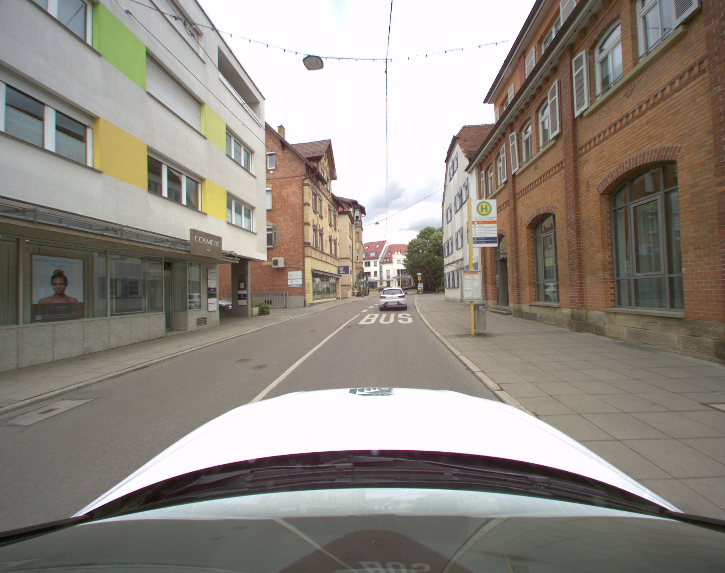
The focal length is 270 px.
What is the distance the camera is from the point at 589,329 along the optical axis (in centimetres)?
732

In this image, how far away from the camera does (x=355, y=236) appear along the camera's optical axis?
44.0 meters

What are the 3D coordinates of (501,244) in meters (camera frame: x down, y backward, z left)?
(-2.16, -14.65, -7.24)

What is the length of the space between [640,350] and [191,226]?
13115 mm

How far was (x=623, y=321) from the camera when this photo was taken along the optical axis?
20.5ft

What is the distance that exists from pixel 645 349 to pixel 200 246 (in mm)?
11862

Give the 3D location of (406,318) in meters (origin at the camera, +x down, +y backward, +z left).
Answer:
(1.54, -12.49, -1.80)

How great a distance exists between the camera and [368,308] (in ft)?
63.3

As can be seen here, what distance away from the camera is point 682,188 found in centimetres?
497

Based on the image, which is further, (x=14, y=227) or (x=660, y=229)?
(x=660, y=229)

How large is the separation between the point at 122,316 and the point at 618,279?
12922mm

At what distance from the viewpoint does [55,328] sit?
598 centimetres

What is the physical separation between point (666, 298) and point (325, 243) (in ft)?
78.8

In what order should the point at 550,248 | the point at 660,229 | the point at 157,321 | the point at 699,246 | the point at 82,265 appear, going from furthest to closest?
the point at 550,248
the point at 157,321
the point at 82,265
the point at 660,229
the point at 699,246

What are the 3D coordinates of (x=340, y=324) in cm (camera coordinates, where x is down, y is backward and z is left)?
(164, -1124, 111)

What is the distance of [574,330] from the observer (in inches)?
301

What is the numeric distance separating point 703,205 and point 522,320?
5927 millimetres

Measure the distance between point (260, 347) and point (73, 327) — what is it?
13.6 feet

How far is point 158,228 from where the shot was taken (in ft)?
28.0

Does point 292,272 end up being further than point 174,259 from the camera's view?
Yes

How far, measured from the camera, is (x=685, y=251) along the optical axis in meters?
4.93

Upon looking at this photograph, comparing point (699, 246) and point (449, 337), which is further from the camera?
point (449, 337)

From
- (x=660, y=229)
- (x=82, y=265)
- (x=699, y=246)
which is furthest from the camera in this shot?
(x=82, y=265)
